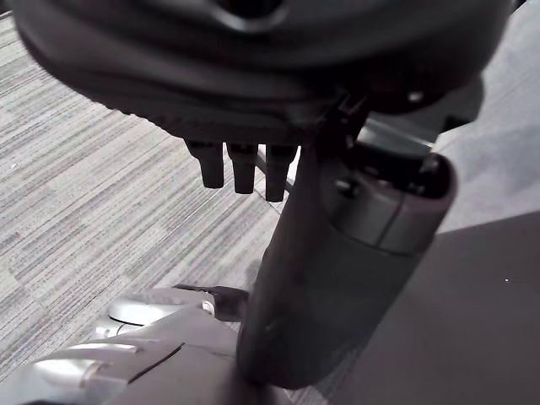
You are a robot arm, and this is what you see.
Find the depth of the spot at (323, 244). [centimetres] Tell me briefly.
From where the picture was taken, the spot at (323, 244) is about 6.4 cm away.
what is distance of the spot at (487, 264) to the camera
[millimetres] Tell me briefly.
The depth of the spot at (487, 264) is 350 mm.
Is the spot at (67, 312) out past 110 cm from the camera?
no
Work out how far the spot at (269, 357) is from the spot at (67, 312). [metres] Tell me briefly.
The spot at (269, 357) and the spot at (67, 312) sit about 0.613 m from each other.
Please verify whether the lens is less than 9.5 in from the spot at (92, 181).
no
